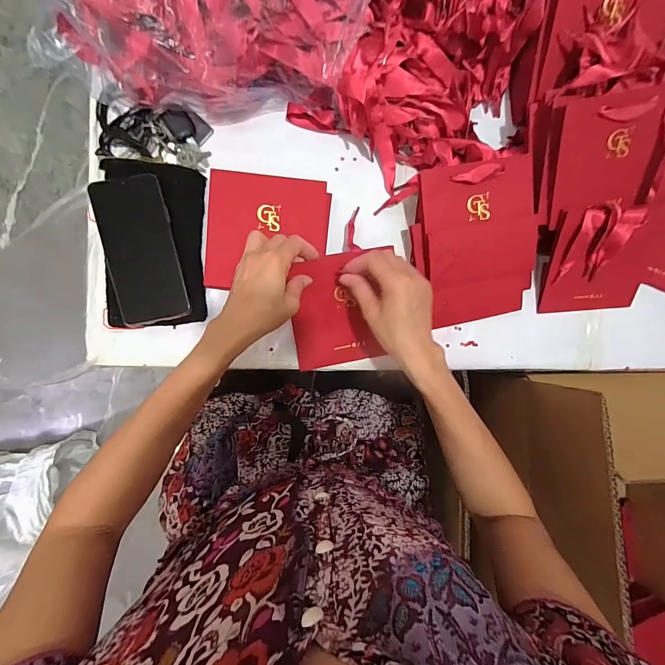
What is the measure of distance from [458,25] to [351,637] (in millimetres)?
575

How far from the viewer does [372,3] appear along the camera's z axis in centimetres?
39.2

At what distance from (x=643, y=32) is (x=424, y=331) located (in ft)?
1.409

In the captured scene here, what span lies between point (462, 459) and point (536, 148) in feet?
1.259

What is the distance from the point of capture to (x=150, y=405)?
1.024 ft

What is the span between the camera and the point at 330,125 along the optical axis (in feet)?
1.467

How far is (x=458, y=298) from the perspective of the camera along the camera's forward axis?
464mm

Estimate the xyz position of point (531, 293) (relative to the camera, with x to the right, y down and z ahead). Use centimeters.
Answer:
(27.5, -5.4, 48.1)

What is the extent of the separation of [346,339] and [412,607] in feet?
0.953

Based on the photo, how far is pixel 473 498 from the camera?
14.87 inches

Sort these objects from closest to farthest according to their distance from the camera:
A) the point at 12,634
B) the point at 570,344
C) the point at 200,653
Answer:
the point at 200,653 < the point at 12,634 < the point at 570,344

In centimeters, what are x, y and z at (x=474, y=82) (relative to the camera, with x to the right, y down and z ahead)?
(18.7, -33.0, 45.9)

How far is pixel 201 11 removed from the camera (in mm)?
378

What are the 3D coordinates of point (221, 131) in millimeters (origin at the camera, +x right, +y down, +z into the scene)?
(-142, -256, 444)

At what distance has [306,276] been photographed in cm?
40.3

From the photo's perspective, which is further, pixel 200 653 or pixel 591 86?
pixel 591 86

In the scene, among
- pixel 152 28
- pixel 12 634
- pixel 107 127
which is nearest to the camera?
pixel 12 634

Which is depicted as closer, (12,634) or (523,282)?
(12,634)

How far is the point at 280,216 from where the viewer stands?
0.427 meters

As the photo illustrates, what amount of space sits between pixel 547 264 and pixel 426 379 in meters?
0.254

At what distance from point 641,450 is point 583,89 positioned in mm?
609

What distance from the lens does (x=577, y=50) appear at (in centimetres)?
40.8
